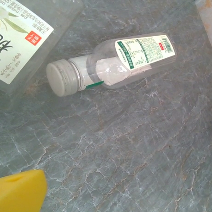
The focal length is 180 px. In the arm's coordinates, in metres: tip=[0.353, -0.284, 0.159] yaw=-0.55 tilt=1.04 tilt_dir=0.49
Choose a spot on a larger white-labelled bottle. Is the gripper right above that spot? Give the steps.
Larger white-labelled bottle: at (15, 41)
Going straight down, the gripper lands at: (51, 182)
Error right in the image: about -0.066 m
Error up in the image: about 0.120 m
Image right, in the arm's axes = (cos(yaw), sin(yaw)) = (cos(-0.55), sin(-0.55)) = (0.853, -0.523)
Image up, in the arm's axes = (-sin(yaw), cos(yaw)) = (0.523, 0.853)
Move = error right * image right + error up * image up = -0.066 * (0.853, -0.523) + 0.120 * (0.523, 0.853) = (0.006, 0.137) m
Target = tip + move = (0.353, -0.284) + (0.006, 0.137) = (0.359, -0.147) m
Distance to move = sqrt(0.006^2 + 0.137^2) = 0.137 m
Lined up (within 0.02 m)? 0.137 >= 0.02, so no
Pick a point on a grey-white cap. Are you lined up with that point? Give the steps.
Grey-white cap: at (63, 78)
Going straight down, the gripper lands at: (51, 182)
Error right in the image: about -0.017 m (measured parallel to the ground, though from here the point appears right of the landing spot)
Error up in the image: about 0.102 m
Image right, in the arm's axes = (cos(yaw), sin(yaw)) = (cos(-0.55), sin(-0.55)) = (0.853, -0.523)
Image up, in the arm's axes = (-sin(yaw), cos(yaw)) = (0.523, 0.853)
Move = error right * image right + error up * image up = -0.017 * (0.853, -0.523) + 0.102 * (0.523, 0.853) = (0.039, 0.096) m
Target = tip + move = (0.353, -0.284) + (0.039, 0.096) = (0.392, -0.188) m
Distance to move = sqrt(0.039^2 + 0.096^2) = 0.104 m
Lined up (within 0.02 m)? 0.104 >= 0.02, so no
